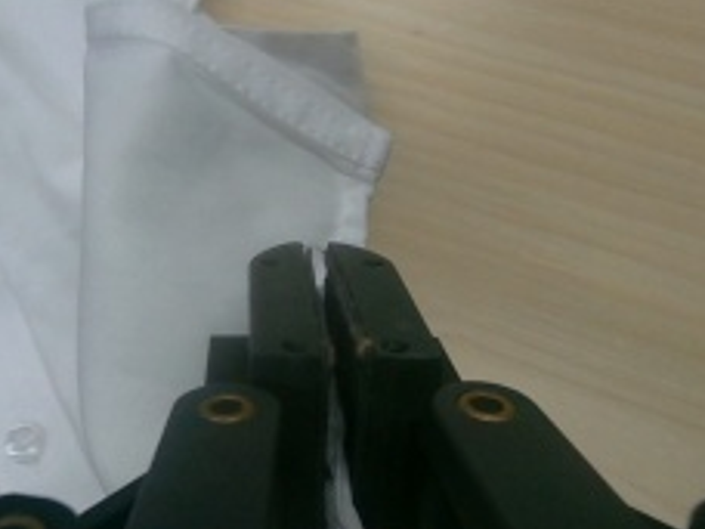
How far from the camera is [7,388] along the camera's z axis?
175 millimetres

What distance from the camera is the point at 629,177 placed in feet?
0.77

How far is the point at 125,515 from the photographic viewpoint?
0.06 metres

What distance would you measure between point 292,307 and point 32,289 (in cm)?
12.9

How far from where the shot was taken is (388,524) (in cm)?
8.2

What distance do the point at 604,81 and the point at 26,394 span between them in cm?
21.9

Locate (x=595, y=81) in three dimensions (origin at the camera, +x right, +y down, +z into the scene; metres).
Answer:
(0.085, -0.065, 0.252)

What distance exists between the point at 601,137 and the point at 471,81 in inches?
1.87

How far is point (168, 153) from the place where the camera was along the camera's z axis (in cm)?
15.1

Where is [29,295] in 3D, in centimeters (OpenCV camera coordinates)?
(-9.5, 0.9, 18.7)

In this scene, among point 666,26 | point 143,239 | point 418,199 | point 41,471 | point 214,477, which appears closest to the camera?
point 214,477

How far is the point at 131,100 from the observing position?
14.8 cm

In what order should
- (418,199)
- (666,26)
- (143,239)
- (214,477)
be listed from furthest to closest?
1. (666,26)
2. (418,199)
3. (143,239)
4. (214,477)

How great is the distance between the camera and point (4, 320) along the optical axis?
183mm

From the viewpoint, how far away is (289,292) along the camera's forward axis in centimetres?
9.5

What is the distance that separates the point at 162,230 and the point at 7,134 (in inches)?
3.37

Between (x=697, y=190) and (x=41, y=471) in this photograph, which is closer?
(x=41, y=471)

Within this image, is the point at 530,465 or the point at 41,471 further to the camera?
the point at 41,471

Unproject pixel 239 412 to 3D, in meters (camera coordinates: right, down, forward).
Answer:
(-0.012, 0.016, 0.071)

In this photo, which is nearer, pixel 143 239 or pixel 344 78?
pixel 143 239

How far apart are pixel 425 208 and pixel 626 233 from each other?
0.207ft

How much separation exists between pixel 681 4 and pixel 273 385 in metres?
0.26

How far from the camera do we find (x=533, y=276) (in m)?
0.22
